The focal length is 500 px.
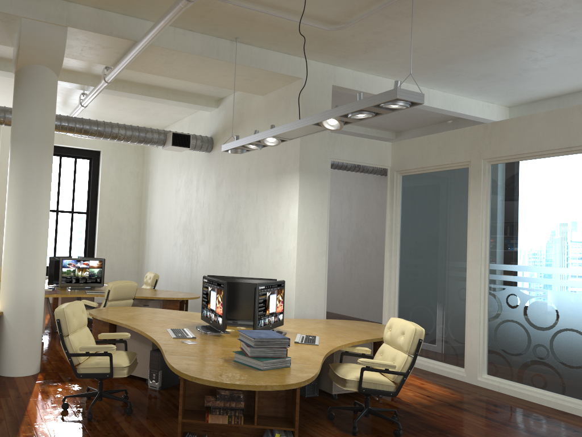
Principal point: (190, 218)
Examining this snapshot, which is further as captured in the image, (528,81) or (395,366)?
(528,81)

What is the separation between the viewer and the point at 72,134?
8860mm

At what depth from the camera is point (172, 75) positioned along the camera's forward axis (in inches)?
297

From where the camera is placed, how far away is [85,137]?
11.9 meters

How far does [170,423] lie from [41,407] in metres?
1.30

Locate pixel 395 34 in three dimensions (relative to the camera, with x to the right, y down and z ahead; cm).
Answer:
(262, -235, 645)

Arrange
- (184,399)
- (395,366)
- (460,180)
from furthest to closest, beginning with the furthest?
(460,180)
(395,366)
(184,399)

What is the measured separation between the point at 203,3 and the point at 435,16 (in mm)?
2723

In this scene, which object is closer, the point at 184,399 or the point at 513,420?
the point at 184,399

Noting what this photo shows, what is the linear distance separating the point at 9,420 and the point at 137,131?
5866 millimetres

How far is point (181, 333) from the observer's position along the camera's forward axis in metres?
5.03

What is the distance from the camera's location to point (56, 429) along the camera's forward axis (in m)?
4.35

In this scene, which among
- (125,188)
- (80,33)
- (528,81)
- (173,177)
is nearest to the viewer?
(80,33)

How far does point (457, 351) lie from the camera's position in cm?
688

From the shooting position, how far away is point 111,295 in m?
7.59

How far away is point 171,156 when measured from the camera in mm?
11855

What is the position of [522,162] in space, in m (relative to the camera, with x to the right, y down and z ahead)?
(4.11, -0.69, 6.25)

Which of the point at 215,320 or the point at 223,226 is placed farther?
the point at 223,226

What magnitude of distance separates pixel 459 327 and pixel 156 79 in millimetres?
6054

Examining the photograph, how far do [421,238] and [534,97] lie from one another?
142 inches

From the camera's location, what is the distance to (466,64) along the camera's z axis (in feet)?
24.1

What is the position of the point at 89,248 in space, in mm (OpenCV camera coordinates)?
(-2631, 794, 13154)

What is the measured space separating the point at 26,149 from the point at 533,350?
6486 millimetres
